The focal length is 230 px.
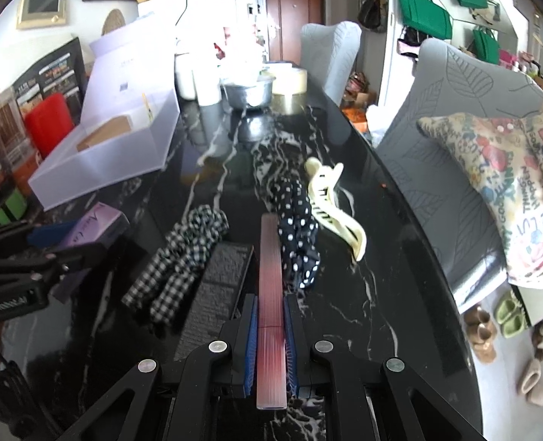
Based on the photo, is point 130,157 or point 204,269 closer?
point 204,269

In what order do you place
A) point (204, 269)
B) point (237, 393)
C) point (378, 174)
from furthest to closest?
point (378, 174) → point (204, 269) → point (237, 393)

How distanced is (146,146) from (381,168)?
0.27 metres

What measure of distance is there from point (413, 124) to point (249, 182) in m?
0.37

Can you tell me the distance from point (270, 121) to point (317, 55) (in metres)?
0.53

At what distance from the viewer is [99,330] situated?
0.398ft

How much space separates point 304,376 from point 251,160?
0.748 ft

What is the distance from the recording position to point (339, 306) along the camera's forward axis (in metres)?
0.14

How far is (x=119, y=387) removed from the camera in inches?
1.77

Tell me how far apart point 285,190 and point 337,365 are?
0.428 feet

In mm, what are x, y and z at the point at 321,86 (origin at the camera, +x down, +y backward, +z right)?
(-363, -545, 132)

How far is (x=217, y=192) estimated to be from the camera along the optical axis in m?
0.22

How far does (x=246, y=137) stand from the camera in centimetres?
29.8

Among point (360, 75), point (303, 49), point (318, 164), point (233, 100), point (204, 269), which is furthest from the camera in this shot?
point (360, 75)

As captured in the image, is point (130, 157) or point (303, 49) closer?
point (130, 157)

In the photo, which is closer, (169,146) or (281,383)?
(281,383)

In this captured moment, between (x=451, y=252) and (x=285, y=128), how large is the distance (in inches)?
11.72

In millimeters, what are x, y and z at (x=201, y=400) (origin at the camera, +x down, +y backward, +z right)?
(46, -45, -18)

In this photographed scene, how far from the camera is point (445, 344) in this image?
106mm

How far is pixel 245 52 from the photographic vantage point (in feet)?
1.39

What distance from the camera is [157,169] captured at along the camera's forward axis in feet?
0.85

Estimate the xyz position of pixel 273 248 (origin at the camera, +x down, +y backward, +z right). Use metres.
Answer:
(0.017, -0.141, 0.001)

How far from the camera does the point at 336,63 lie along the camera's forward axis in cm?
48.2
